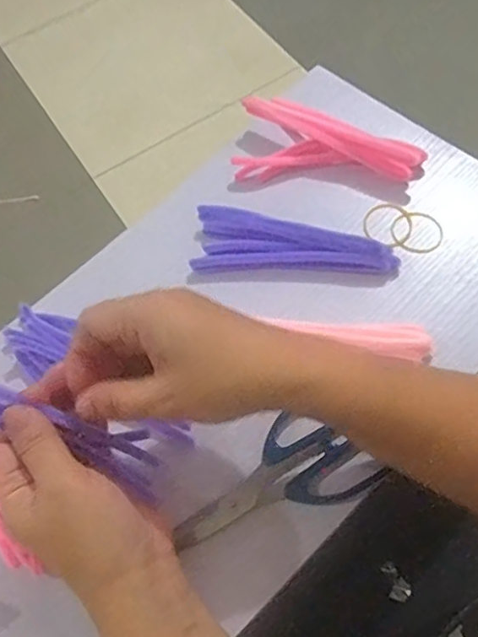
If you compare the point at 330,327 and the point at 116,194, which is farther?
the point at 116,194

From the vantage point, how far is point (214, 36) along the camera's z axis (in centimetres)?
156.3

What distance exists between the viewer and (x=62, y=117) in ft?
4.999

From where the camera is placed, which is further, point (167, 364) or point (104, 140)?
point (104, 140)

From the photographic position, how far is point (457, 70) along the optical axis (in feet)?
6.935

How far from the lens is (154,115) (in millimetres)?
1474

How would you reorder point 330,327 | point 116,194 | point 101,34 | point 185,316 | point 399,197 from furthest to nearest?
1. point 101,34
2. point 116,194
3. point 399,197
4. point 330,327
5. point 185,316

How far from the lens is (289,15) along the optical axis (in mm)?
2083

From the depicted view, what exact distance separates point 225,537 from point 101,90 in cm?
141.5

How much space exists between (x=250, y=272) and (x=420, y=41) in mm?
1946

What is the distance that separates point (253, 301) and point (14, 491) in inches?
8.47

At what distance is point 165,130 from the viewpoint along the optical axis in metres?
1.440

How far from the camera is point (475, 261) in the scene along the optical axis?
42.3 cm

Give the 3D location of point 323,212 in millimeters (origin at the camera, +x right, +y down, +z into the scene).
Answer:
(68, -84, 475)

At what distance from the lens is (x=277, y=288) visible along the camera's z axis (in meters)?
0.441

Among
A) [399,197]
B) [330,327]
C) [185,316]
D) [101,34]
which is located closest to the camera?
[185,316]

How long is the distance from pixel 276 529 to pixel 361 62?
6.868 feet

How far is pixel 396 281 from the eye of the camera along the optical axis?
424mm

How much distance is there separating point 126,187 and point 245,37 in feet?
1.694

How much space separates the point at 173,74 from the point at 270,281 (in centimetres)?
123.6

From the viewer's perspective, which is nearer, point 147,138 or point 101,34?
point 147,138

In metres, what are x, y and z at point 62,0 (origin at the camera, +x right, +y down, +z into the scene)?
(-0.503, -0.907, 1.818)

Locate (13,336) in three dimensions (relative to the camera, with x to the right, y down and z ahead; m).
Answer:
(-0.161, 0.014, 0.432)
